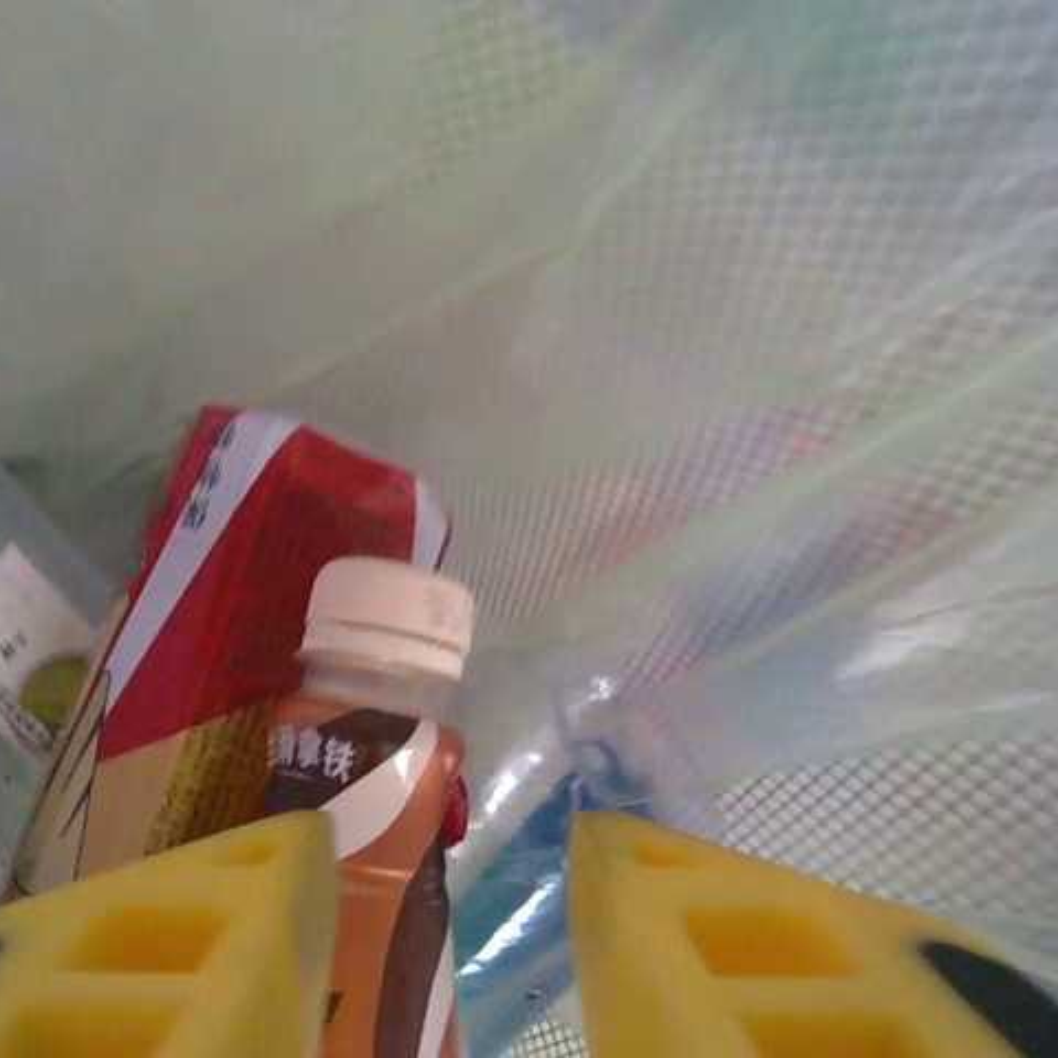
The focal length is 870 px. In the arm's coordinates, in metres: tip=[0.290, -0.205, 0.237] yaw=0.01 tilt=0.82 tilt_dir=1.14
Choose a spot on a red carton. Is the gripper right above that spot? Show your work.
Red carton: at (232, 640)
Spot straight below the gripper: (304, 765)
Error right in the image: about -0.010 m
Error up in the image: about 0.023 m
Image right, in the arm's axes = (cos(yaw), sin(yaw)) = (cos(0.01), sin(0.01)) = (1.000, 0.010)
Image up, in the arm's axes = (-sin(yaw), cos(yaw)) = (-0.010, 1.000)
Move = error right * image right + error up * image up = -0.010 * (1.000, 0.010) + 0.023 * (-0.010, 1.000) = (-0.010, 0.023) m
Target = tip + move = (0.290, -0.205) + (-0.010, 0.023) = (0.280, -0.182) m
Length of the move = sqrt((-0.010)^2 + 0.023^2) = 0.025 m
Lined up (within 0.02 m)? 0.025 >= 0.02, so no
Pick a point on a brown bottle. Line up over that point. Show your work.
Brown bottle: at (380, 728)
Spot straight below the gripper: (304, 765)
Error right in the image: about 0.012 m
Error up in the image: about 0.007 m
Image right, in the arm's axes = (cos(yaw), sin(yaw)) = (cos(0.01), sin(0.01)) = (1.000, 0.010)
Image up, in the arm's axes = (-sin(yaw), cos(yaw)) = (-0.010, 1.000)
Move = error right * image right + error up * image up = 0.012 * (1.000, 0.010) + 0.007 * (-0.010, 1.000) = (0.012, 0.007) m
Target = tip + move = (0.290, -0.205) + (0.012, 0.007) = (0.302, -0.198) m
Length of the move = sqrt(0.012^2 + 0.007^2) = 0.014 m
Lined up before moving (within 0.02 m)? 0.014 < 0.02, so yes
